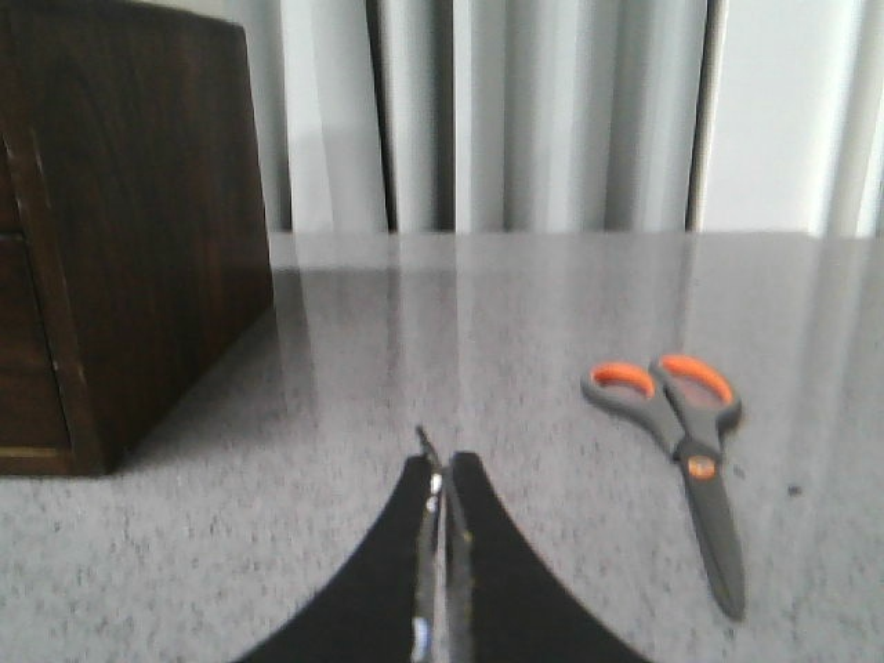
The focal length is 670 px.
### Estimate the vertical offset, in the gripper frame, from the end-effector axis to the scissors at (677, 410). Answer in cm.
Move 9.4 centimetres down.

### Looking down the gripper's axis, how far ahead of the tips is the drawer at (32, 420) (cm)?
About 16.6 centimetres, forward only.

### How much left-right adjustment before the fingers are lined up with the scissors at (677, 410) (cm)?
11.9 centimetres right, more or less.

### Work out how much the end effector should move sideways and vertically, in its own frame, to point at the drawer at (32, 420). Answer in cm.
Move the gripper 17.8 centimetres left and 7.5 centimetres down.

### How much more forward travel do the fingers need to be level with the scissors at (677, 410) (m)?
Around 0.204 metres forward.

